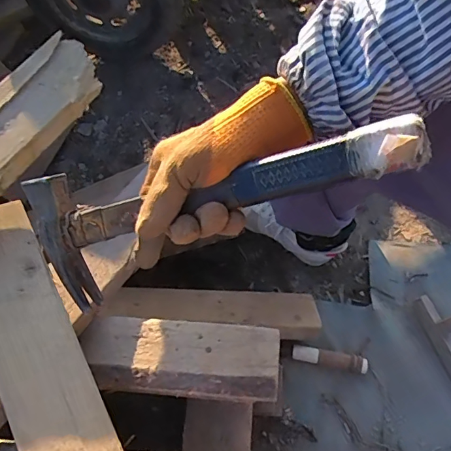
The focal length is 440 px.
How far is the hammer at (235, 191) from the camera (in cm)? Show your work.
Opposite edges: (56, 273), (419, 117)
Physical size parallel to the image plane ≈ 32.7 cm
Size in pixels = √((419 − 56)² + (273 − 117)²) = 395 px
Distance = focal length × physical size / size in pixels = 440 × 32.7 / 395 = 36.4 cm
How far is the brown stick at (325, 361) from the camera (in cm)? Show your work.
Opposite edges: (291, 350), (368, 366)
Physical size parallel to the image plane ≈ 14.2 cm
Size in pixels = √((368 − 291)² + (366 − 350)²) = 79 px
Distance = focal length × physical size / size in pixels = 440 × 14.2 / 79 = 79.1 cm
